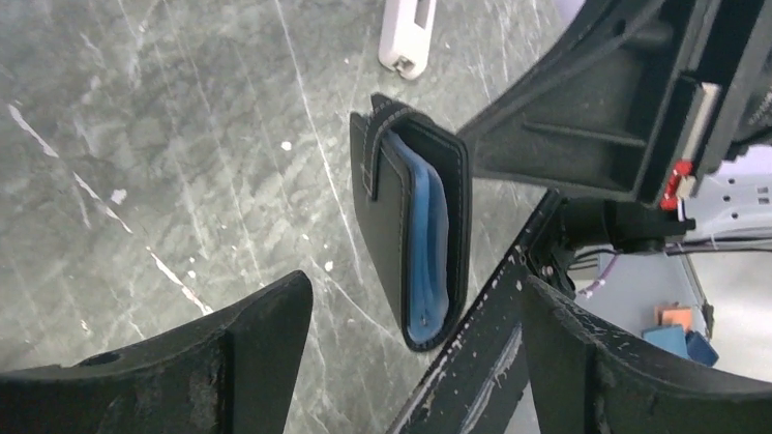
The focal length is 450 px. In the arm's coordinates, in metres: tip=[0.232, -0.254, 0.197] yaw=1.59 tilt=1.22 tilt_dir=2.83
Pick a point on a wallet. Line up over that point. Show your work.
Wallet: pixel (414, 237)
Spot straight below the gripper: (414, 281)
Error right in the picture: about -0.006 m
Error up in the picture: about 0.012 m
Picture right, in the arm's axes = (cos(yaw), sin(yaw)) = (cos(1.59), sin(1.59)) = (-0.019, 1.000)
Picture up, in the arm's axes = (-sin(yaw), cos(yaw)) = (-1.000, -0.019)
Move = error right * picture right + error up * picture up = -0.006 * (-0.019, 1.000) + 0.012 * (-1.000, -0.019) = (-0.012, -0.006) m
Goal = tip + move = (0.232, -0.254) + (-0.012, -0.006) = (0.220, -0.260) m
Distance to move = sqrt((-0.012)^2 + (-0.006)^2) = 0.013 m
Lined up already (within 0.02 m)? 0.013 < 0.02, so yes
